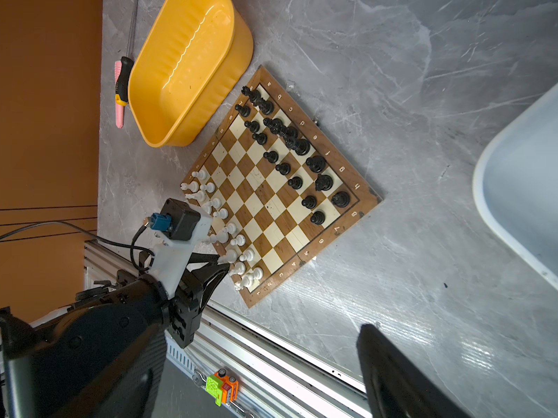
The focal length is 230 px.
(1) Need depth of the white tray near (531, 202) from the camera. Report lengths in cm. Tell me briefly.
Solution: Roughly 22.1 centimetres.
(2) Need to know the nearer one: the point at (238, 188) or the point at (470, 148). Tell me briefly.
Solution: The point at (470, 148), it seems.
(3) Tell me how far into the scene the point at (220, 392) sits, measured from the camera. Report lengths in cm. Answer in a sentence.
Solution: It's roughly 37.4 centimetres from the lens.
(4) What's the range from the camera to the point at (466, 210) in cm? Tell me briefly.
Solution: Roughly 24.4 centimetres from the viewpoint.
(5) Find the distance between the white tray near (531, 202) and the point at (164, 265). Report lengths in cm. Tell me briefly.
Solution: Roughly 34.8 centimetres in a straight line.
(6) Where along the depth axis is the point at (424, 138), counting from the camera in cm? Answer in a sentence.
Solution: I'd estimate 25.6 centimetres.
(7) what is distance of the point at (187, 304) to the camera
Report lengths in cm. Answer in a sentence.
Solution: The point at (187, 304) sits about 24.1 centimetres away.
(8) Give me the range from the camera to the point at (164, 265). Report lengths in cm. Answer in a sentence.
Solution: Its depth is about 24.7 centimetres.
